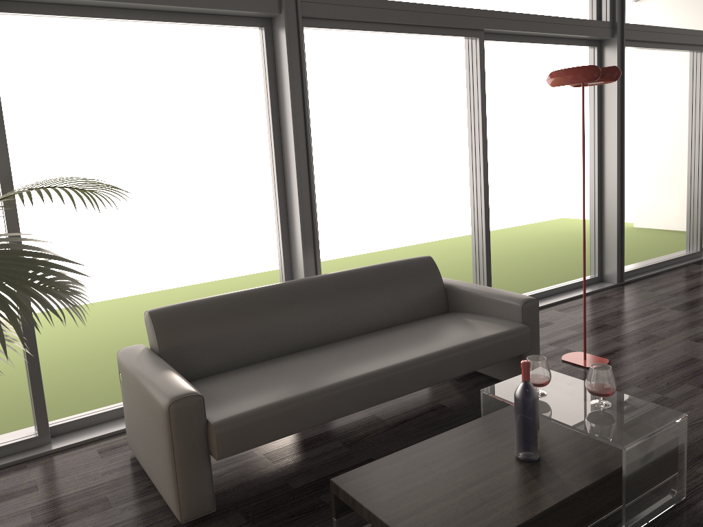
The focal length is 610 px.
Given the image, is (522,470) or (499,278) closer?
(522,470)

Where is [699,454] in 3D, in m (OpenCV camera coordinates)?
(1.52, 0.94, 2.66)

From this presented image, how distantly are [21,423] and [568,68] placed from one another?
370 cm

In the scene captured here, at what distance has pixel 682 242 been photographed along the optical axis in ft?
24.7

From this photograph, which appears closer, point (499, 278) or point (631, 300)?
point (631, 300)

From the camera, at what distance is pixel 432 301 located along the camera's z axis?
3737mm

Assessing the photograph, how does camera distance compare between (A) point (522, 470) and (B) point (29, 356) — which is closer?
(A) point (522, 470)

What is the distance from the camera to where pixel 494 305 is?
3.48 m

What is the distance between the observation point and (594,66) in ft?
11.1

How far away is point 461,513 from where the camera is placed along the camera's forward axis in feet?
6.34

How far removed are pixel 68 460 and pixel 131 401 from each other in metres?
0.58

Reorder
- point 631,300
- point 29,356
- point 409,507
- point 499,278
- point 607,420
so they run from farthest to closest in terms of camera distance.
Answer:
point 499,278 → point 631,300 → point 29,356 → point 607,420 → point 409,507

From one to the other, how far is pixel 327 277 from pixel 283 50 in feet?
4.49

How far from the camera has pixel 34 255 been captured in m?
1.85

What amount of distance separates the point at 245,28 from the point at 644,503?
313cm

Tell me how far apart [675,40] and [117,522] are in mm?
6127

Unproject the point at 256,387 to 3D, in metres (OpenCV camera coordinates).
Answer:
(-0.41, 0.64, 2.65)

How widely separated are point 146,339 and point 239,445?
2.81 meters

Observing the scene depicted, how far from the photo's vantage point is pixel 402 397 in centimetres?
346

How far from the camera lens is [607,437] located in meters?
2.15

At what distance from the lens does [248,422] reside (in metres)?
2.38

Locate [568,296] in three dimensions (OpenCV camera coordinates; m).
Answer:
(1.88, 0.49, 5.29)

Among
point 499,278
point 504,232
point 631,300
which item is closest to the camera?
point 631,300
